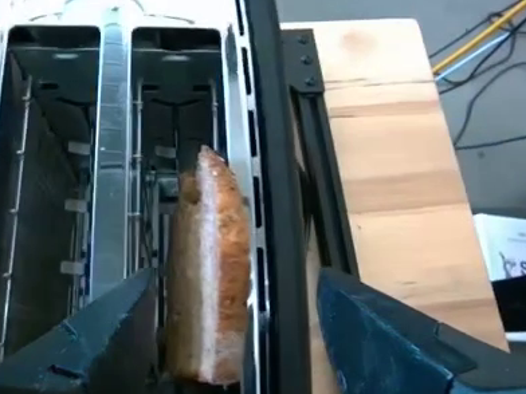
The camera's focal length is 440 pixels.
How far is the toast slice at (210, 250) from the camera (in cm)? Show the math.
Actual size: about 7.9 cm
Opposite edges: (201, 382), (218, 153)
Size in pixels = sqrt((218 - 201)^2 + (382 - 153)^2) = 230 px
Distance = focal length * actual size / size in pixels = 440 * 7.9 / 230 = 15.1 cm
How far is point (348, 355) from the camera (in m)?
0.090
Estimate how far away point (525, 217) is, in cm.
131.5
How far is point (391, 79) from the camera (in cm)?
38.3
